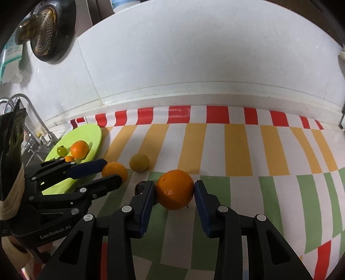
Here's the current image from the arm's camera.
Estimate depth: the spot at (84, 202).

The camera is 90 millimetres from the spot at (84, 202).

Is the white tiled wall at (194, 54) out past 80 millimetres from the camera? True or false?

True

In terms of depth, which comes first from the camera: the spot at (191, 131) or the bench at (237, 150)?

The bench at (237, 150) is closer.

